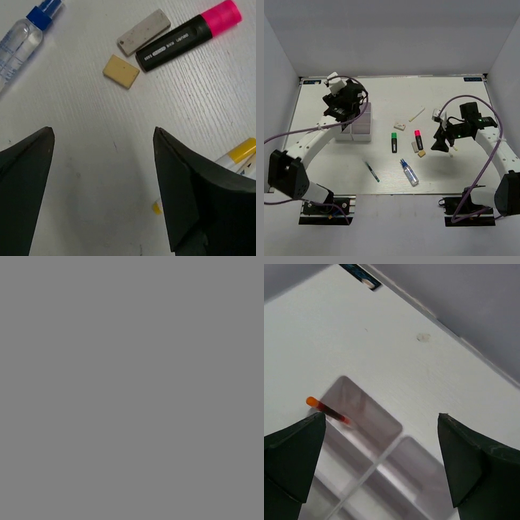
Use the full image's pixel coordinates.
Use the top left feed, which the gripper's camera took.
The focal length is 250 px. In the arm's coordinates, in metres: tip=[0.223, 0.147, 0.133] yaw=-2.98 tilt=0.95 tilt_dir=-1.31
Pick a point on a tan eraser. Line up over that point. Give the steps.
Tan eraser: at (121, 72)
Going straight down, the gripper lands at: (122, 127)
Error right in the picture ≈ -0.001 m
Error up in the picture ≈ 0.056 m
Picture right, in the arm's axes = (cos(yaw), sin(yaw)) = (cos(-2.98), sin(-2.98)) = (-0.987, -0.161)
Picture up, in the arm's axes = (-sin(yaw), cos(yaw)) = (0.161, -0.987)
Move = error right · picture right + error up · picture up = -0.001 · (-0.987, -0.161) + 0.056 · (0.161, -0.987) = (0.010, -0.055) m
New position = tip + move = (0.223, 0.147) + (0.010, -0.055) = (0.233, 0.092) m
Distance to move = √(0.010² + (-0.055)²) = 0.056 m
Lined up to begin with (within 0.02 m)? 0.056 ≥ 0.02, so no
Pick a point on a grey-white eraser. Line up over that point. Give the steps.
Grey-white eraser: at (144, 31)
Going straight down, the gripper lands at: (122, 127)
Error right in the picture ≈ 0.022 m
Error up in the picture ≈ 0.098 m
Picture right, in the arm's axes = (cos(yaw), sin(yaw)) = (cos(-2.98), sin(-2.98)) = (-0.987, -0.161)
Picture up, in the arm's axes = (-sin(yaw), cos(yaw)) = (0.161, -0.987)
Move = error right · picture right + error up · picture up = 0.022 · (-0.987, -0.161) + 0.098 · (0.161, -0.987) = (-0.006, -0.100) m
New position = tip + move = (0.223, 0.147) + (-0.006, -0.100) = (0.217, 0.047) m
Distance to move = √((-0.006)² + (-0.100)²) = 0.100 m
Lined up to begin with (within 0.02 m)? 0.100 ≥ 0.02, so no
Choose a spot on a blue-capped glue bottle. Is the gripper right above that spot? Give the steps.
Blue-capped glue bottle: at (11, 56)
Going straight down, the gripper lands at: (122, 127)
Error right in the picture ≈ -0.115 m
Error up in the picture ≈ 0.072 m
Picture right, in the arm's axes = (cos(yaw), sin(yaw)) = (cos(-2.98), sin(-2.98)) = (-0.987, -0.161)
Picture up, in the arm's axes = (-sin(yaw), cos(yaw)) = (0.161, -0.987)
Move = error right · picture right + error up · picture up = -0.115 · (-0.987, -0.161) + 0.072 · (0.161, -0.987) = (0.125, -0.053) m
New position = tip + move = (0.223, 0.147) + (0.125, -0.053) = (0.348, 0.094) m
Distance to move = √(0.125² + (-0.053)²) = 0.136 m
Lined up (within 0.02 m)? 0.136 ≥ 0.02, so no
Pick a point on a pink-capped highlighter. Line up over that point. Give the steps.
Pink-capped highlighter: at (190, 34)
Going straight down, the gripper lands at: (122, 127)
Error right in the picture ≈ 0.068 m
Error up in the picture ≈ 0.091 m
Picture right, in the arm's axes = (cos(yaw), sin(yaw)) = (cos(-2.98), sin(-2.98)) = (-0.987, -0.161)
Picture up, in the arm's axes = (-sin(yaw), cos(yaw)) = (0.161, -0.987)
Move = error right · picture right + error up · picture up = 0.068 · (-0.987, -0.161) + 0.091 · (0.161, -0.987) = (-0.052, -0.101) m
New position = tip + move = (0.223, 0.147) + (-0.052, -0.101) = (0.171, 0.046) m
Distance to move = √((-0.052)² + (-0.101)²) = 0.114 m
Lined up to begin with (within 0.02 m)? 0.114 ≥ 0.02, so no
